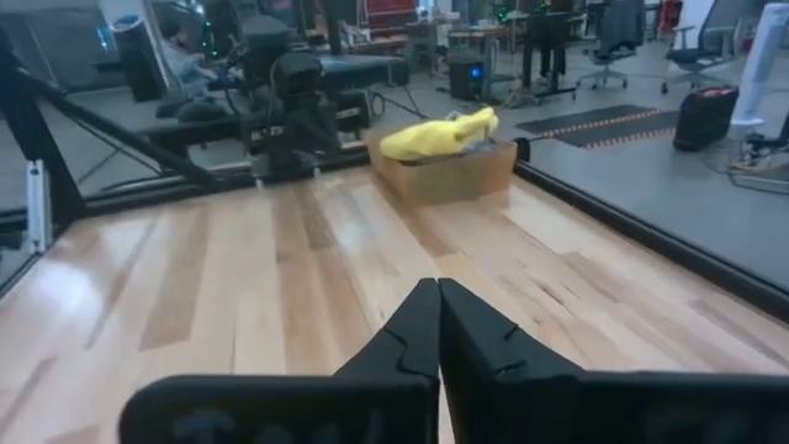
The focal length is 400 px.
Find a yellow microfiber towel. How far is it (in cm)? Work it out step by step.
Position in the image: (437, 137)
Endpoints: (381, 152), (497, 124)
Size in pixels = √((497 − 381)² + (152 − 124)²) = 119 px
Physical size ≈ 17.5 cm
Distance from the camera = focal length × physical size ÷ size in pixels = 400 × 17.5 ÷ 119 = 58.8 cm
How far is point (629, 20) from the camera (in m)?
4.588
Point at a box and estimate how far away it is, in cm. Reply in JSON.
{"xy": [470, 176], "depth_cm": 59.0}
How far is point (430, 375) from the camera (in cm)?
5.8
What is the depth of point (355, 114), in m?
0.614
